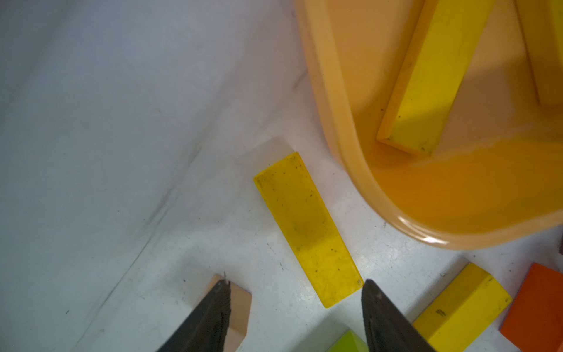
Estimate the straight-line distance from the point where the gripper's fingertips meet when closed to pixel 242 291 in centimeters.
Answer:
5.2

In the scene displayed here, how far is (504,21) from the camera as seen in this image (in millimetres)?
121

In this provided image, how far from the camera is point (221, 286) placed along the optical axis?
87mm

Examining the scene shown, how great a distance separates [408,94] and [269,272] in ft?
0.434

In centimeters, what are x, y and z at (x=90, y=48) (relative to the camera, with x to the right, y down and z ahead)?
(-10.8, -6.4, 10.6)

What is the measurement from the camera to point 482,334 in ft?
0.532

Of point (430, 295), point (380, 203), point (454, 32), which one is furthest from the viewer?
point (430, 295)

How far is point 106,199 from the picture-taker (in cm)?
11.7

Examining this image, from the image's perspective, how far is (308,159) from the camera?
12.7cm

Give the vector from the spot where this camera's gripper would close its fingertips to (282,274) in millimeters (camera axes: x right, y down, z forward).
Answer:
(-6, 13, 41)

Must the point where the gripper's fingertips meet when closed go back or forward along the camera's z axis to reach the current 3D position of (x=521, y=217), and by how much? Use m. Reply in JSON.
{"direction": "back", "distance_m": 0.020}

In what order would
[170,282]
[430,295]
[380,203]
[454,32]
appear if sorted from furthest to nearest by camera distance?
[430,295]
[170,282]
[454,32]
[380,203]

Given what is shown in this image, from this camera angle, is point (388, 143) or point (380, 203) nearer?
point (380, 203)

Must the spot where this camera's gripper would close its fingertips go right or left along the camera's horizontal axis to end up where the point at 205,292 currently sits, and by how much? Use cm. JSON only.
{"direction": "left", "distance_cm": 5.7}

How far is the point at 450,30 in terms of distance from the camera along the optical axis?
103 mm

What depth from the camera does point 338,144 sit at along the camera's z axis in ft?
0.208

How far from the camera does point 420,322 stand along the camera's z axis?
0.148 meters

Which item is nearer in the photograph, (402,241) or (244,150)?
(244,150)

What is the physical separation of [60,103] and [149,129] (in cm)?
4.6

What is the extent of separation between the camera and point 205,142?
11.8cm

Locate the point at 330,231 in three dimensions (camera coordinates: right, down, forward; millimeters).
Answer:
(25, 32, 122)

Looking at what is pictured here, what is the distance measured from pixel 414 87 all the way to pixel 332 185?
68mm

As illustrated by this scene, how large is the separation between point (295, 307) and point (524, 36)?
0.726 feet

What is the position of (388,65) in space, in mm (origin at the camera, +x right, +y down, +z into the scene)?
(58, -62, 118)

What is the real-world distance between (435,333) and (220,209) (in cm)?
16.9

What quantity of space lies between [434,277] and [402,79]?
0.448ft

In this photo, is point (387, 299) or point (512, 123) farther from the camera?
point (512, 123)
